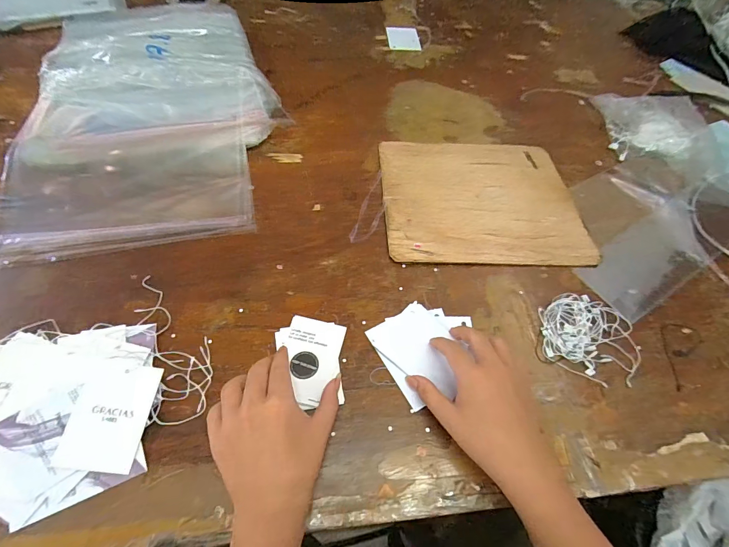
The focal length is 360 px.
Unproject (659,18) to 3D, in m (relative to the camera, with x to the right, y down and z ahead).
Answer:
(0.718, -0.619, 0.876)

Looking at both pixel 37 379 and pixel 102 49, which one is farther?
pixel 102 49

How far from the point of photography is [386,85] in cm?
69.8

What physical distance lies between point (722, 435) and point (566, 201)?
1.083 feet

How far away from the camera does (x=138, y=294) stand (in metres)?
0.426

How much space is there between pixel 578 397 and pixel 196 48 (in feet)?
2.619

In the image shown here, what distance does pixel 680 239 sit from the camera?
0.521 meters

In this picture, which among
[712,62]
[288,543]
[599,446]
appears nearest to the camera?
[288,543]

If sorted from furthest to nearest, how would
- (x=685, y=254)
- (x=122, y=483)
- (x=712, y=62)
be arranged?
(x=712, y=62), (x=685, y=254), (x=122, y=483)

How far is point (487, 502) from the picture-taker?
1.065 feet

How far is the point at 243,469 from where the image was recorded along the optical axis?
0.920 ft

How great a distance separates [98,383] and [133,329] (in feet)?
0.231

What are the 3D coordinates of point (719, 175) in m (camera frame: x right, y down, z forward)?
(0.599, -0.166, 0.609)

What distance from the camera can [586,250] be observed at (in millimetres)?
491

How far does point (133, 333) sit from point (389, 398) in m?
0.282

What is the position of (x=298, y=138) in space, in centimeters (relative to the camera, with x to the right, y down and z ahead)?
(-10.9, -22.2, 59.3)

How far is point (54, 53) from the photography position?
1.980ft

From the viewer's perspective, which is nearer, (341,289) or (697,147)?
(341,289)

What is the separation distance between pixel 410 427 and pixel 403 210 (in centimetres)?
29.2

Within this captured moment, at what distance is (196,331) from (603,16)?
1262mm

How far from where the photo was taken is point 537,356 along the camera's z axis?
40.8 cm

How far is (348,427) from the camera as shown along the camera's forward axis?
35.5 centimetres

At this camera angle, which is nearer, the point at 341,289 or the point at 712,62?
the point at 341,289
